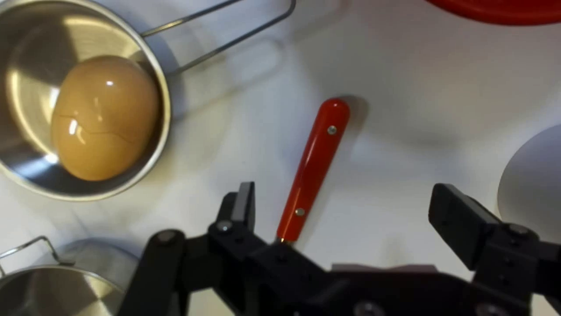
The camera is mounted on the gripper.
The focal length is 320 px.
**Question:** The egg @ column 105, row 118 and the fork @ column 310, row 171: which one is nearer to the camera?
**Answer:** The egg.

